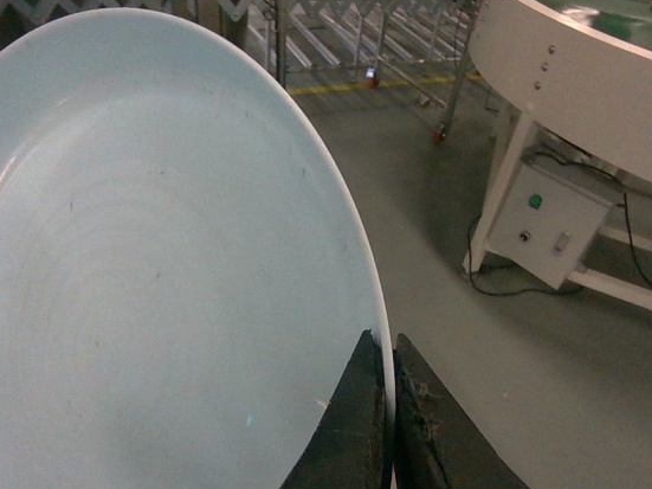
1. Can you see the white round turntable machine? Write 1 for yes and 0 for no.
1
